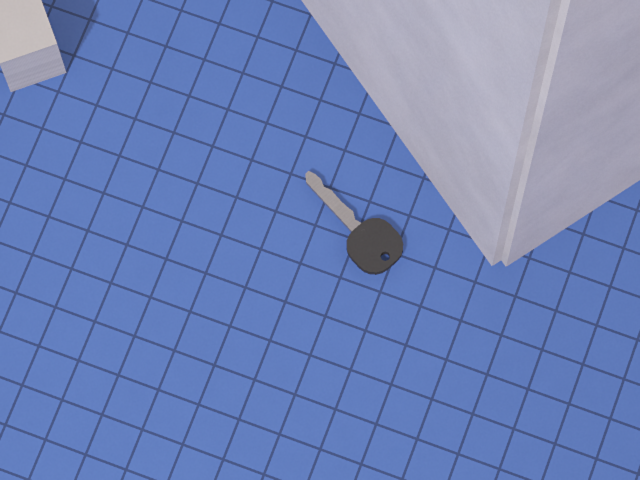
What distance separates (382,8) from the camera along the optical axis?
0.870m

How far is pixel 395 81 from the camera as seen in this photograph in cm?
91.8

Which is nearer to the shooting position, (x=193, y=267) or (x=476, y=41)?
(x=476, y=41)

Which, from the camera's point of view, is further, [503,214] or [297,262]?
[297,262]

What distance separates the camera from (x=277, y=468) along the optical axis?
928mm

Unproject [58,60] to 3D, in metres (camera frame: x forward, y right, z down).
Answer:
(0.964, -0.111, -0.076)

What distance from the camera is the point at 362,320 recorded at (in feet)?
3.103

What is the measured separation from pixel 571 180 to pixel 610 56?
129 millimetres

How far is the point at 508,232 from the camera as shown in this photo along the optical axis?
0.914m

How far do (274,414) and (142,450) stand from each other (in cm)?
5.6

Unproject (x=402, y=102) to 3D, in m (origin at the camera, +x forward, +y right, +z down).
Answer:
(0.928, 0.034, -0.056)

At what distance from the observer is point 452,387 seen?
937 millimetres

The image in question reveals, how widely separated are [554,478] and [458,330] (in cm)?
7.3

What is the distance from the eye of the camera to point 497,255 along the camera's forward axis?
941 mm

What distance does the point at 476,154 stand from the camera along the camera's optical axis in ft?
2.849

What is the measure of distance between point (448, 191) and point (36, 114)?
0.181 meters
